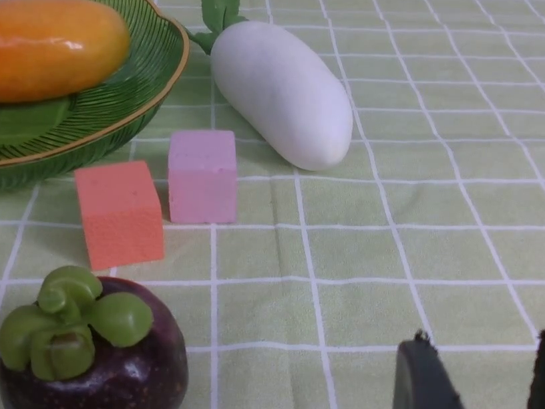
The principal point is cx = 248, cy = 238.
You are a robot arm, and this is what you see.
**Along the camera axes (x forward, y left, z up), how far is the mangosteen from the camera in each direction? Give signed values in centimeters.**
(19.1, 5.0, -3.3)

